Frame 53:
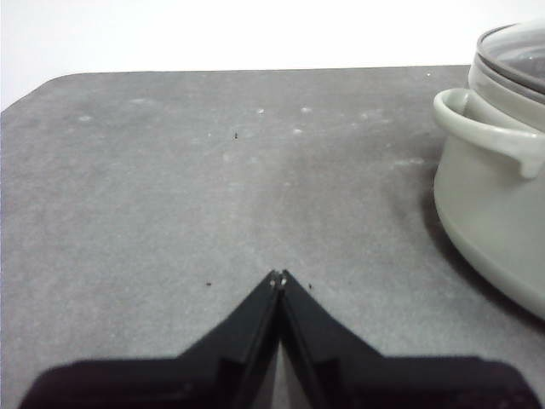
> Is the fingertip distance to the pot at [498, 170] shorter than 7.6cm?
no
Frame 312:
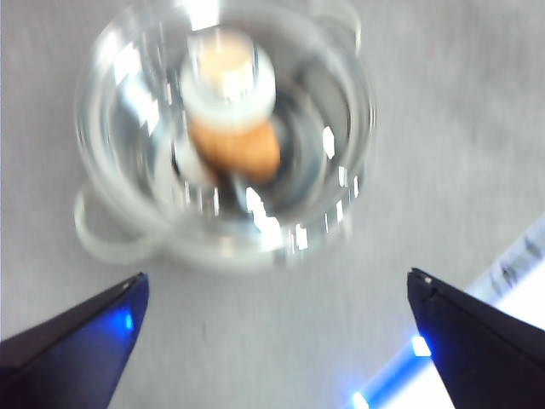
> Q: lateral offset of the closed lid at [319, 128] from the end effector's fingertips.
right by 4.3cm
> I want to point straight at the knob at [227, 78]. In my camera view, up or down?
up
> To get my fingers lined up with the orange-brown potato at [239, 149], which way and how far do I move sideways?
left by 3.7cm
